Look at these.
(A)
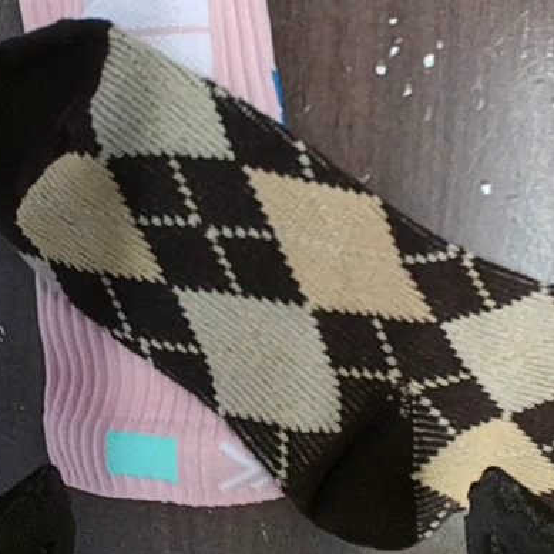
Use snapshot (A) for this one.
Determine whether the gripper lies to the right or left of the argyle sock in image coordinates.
Left.
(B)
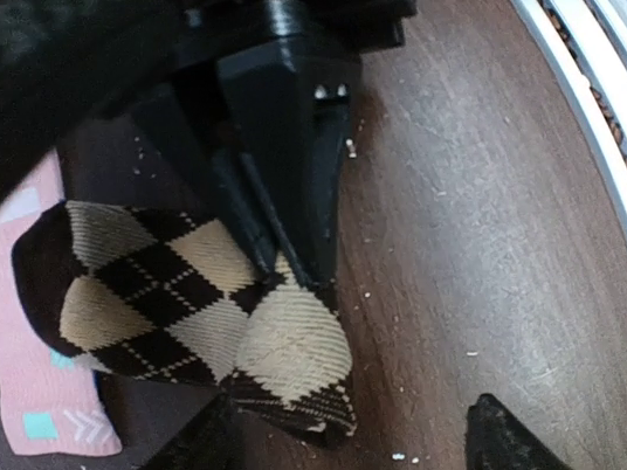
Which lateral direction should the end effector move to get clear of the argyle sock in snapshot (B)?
Right.
